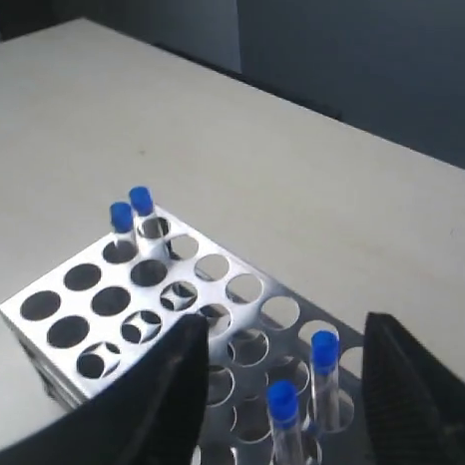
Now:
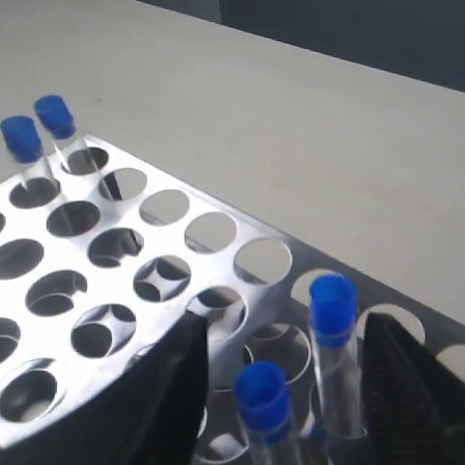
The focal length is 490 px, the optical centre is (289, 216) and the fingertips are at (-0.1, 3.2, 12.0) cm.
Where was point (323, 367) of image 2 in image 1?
[317, 387]
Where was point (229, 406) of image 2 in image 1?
[253, 409]
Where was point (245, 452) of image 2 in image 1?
[266, 437]
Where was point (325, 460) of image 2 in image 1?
[315, 446]
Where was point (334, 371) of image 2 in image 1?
[324, 390]
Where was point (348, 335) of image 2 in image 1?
[333, 367]
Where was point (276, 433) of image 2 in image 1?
[289, 423]
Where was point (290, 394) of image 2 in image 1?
[298, 400]
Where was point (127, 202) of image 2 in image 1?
[185, 262]
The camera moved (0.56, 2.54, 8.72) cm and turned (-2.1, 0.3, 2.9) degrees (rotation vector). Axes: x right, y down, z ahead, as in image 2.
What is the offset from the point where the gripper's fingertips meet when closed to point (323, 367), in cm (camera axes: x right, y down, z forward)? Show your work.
Same point in image 1: (317, 387)
Lens distortion: small
Without the rotation = (317, 387) rotated by (2.1, -0.3, -2.9) degrees = (322, 366)
Shift in x = 322 - 323 = -1 px, too small to triangulate
Estimated depth ~ 13.6 cm
Right of the camera = (x - centre x) * depth / focal length = (323 - 289) * 13.6 / 490 = 0.9 cm
Down from the camera = (y - centre y) * depth / focal length = (367 - 216) * 13.6 / 490 = 4.2 cm
From the fingertips = (right, down, depth) - fingertips = (0.9, 4.2, 13.6) - (-0.1, 3.2, 12.0) = (1.0, 1.0, 1.6) cm
Between the fingers? maybe
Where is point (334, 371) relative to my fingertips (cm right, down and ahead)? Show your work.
Same point in image 1: (324, 390)
Lens distortion: small
Without the rotation = (324, 390) rotated by (2.1, -0.3, -2.9) degrees = (329, 368)
Shift in x = 329 - 334 = -5 px, too small to triangulate
Estimated depth ~ 13.6 cm
Right of the camera = (x - centre x) * depth / focal length = (334 - 289) * 13.6 / 490 = 1.2 cm
Down from the camera = (y - centre y) * depth / focal length = (371 - 216) * 13.6 / 490 = 4.3 cm
From the fingertips = (right, down, depth) - fingertips = (1.2, 4.3, 13.6) - (-0.1, 3.2, 12.0) = (1.3, 1.1, 1.6) cm
Between the fingers? maybe
